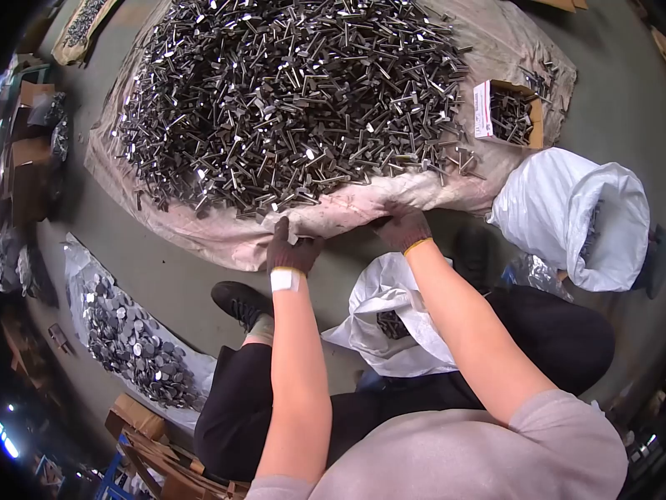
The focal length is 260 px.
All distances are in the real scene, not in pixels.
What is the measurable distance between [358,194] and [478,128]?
310mm

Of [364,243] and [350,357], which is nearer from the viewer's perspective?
[364,243]

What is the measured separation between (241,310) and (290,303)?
9.50 inches

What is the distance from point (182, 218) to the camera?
572 millimetres

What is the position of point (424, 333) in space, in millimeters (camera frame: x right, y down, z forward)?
(153, 140, 394)

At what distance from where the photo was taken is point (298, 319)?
0.375m

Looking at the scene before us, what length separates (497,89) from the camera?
1.259 ft

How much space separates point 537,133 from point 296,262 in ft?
1.956

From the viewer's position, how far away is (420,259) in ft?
1.323

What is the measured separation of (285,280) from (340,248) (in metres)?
0.174

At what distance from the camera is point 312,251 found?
1.606 ft

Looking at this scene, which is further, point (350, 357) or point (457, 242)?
point (350, 357)

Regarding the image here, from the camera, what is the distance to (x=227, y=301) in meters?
0.575

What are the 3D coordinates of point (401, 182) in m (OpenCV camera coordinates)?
(0.136, -0.135, 0.483)

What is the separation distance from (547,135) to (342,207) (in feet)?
1.912

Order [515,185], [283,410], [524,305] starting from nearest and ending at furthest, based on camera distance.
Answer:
[283,410]
[524,305]
[515,185]

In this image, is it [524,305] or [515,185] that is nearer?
[524,305]

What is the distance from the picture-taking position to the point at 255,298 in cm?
58.1

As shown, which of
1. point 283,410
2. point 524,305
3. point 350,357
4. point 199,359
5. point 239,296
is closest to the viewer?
point 283,410

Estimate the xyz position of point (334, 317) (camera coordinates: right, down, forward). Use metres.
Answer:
(0.003, 0.165, 0.617)

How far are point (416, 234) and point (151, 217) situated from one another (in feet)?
2.219

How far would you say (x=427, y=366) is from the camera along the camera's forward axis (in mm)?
447

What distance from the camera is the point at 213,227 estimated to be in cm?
56.5
